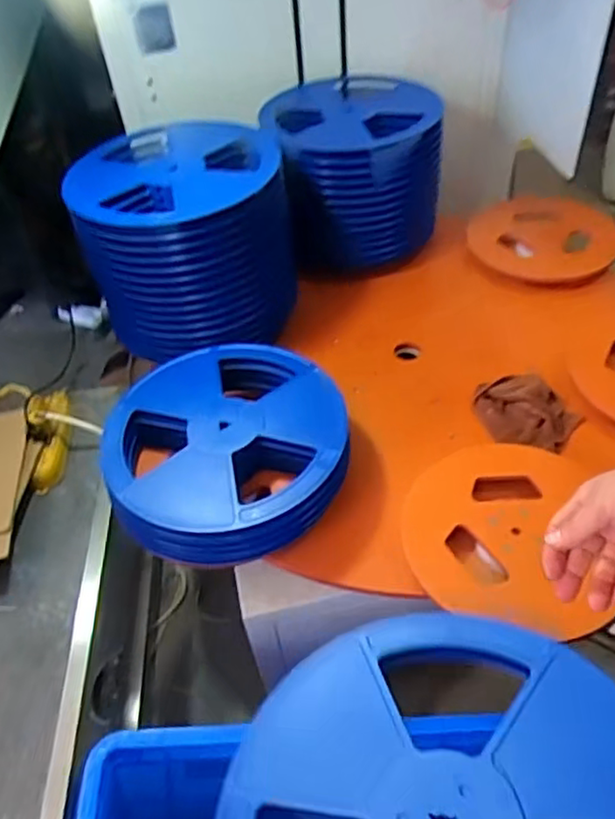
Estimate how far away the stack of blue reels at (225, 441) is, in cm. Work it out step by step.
Edge pixels: (100, 454), (349, 454)
Real size ≈ 33.6 cm
Apparent size = 349 − 100 = 249 px
Focal length ≈ 640 px
Depth = focal length × real size / apparent size = 640 × 33.6 / 249 = 86.4 cm
